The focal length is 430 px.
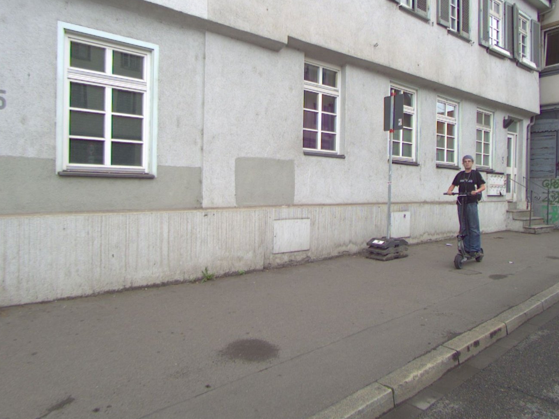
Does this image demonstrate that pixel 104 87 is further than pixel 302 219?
No

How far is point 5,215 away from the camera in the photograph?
173 inches

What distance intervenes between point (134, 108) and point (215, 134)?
120 centimetres

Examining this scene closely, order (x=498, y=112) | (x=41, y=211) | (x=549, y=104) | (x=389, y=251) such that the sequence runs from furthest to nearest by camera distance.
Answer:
(x=549, y=104) → (x=498, y=112) → (x=389, y=251) → (x=41, y=211)

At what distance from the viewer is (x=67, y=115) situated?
193 inches

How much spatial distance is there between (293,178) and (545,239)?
7.54m

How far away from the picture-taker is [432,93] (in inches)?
394

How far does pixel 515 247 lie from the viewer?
939 centimetres

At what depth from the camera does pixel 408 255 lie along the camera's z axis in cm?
805

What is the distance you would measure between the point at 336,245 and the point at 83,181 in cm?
447

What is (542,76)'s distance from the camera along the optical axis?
14.1m

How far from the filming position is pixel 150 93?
5536 mm

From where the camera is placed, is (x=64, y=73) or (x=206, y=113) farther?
(x=206, y=113)

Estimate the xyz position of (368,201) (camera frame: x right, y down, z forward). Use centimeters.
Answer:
(175, -15, 846)

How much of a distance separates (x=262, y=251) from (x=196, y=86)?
8.41 feet

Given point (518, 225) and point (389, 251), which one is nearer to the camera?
point (389, 251)

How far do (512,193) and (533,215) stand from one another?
2.78 feet

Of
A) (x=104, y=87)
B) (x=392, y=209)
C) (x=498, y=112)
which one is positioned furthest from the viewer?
(x=498, y=112)

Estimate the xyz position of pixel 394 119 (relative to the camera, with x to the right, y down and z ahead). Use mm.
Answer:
(2122, -1612, 7853)

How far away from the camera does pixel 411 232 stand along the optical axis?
9.35 metres

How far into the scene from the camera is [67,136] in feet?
16.1

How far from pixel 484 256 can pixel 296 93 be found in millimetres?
4401

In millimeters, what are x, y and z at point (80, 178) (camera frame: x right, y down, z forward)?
(-2350, -351, 4944)
